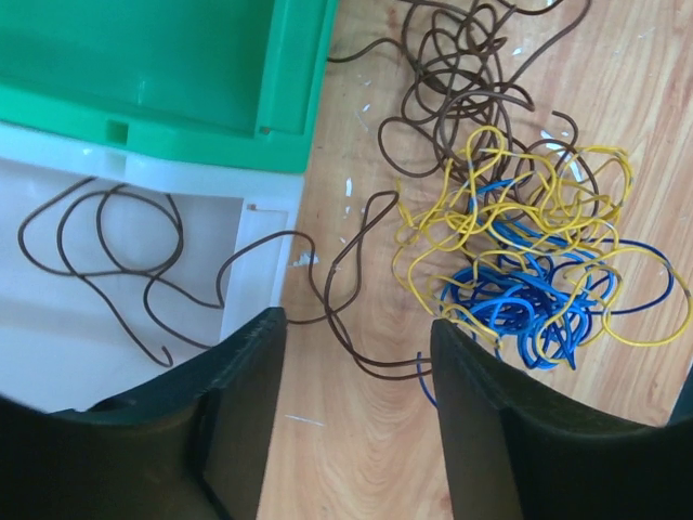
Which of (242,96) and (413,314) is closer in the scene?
(242,96)

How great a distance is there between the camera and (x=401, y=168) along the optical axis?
0.733 feet

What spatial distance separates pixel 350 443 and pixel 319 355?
58 mm

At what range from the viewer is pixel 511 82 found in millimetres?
218

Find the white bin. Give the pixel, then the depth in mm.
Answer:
[265, 179], 171 mm

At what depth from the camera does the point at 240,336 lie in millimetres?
117

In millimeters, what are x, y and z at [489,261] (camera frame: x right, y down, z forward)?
(72, 1, 232)

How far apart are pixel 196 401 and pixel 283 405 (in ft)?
0.64

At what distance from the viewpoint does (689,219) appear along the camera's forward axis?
0.777 ft

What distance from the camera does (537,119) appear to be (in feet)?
0.73

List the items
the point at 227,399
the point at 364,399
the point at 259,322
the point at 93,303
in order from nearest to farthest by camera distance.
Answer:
the point at 227,399 < the point at 259,322 < the point at 93,303 < the point at 364,399

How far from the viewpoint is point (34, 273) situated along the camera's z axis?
234mm

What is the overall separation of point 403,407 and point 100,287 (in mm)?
173

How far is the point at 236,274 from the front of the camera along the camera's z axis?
0.20m

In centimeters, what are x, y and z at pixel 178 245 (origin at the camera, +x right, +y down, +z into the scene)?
(-8.3, -0.7, 23.3)

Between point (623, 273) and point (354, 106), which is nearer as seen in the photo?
point (354, 106)

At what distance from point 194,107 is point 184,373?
0.16 meters

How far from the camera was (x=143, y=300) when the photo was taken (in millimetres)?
239
